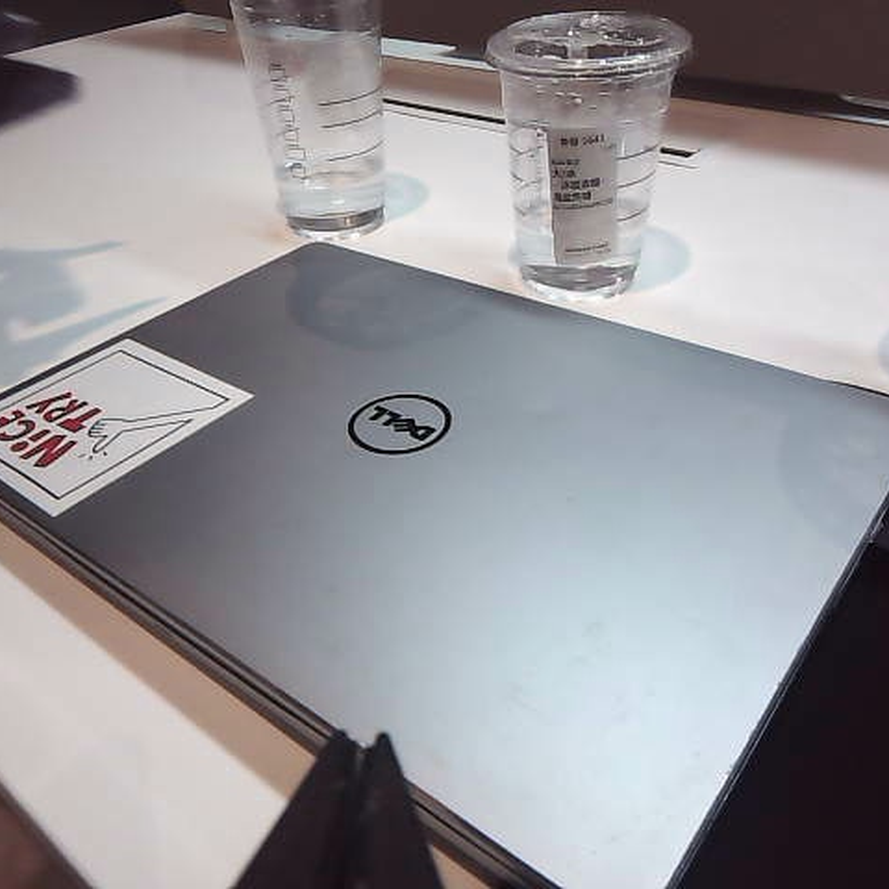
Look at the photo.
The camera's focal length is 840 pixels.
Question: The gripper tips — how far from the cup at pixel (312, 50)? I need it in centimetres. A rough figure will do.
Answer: 44

